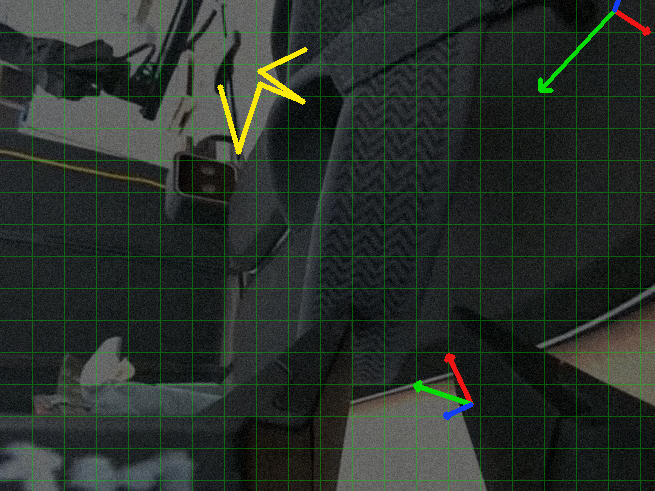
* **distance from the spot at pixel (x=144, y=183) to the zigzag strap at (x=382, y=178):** 2485 millimeters.
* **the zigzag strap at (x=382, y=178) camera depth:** 96 millimeters.
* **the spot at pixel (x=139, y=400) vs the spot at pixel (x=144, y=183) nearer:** The spot at pixel (x=139, y=400).
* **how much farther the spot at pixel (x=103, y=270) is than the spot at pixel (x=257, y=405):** 2047 millimeters.
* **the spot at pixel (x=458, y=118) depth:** 92 millimeters.
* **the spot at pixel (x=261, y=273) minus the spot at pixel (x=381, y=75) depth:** 151 millimeters.
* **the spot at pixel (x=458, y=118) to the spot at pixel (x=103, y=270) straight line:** 2281 millimeters.
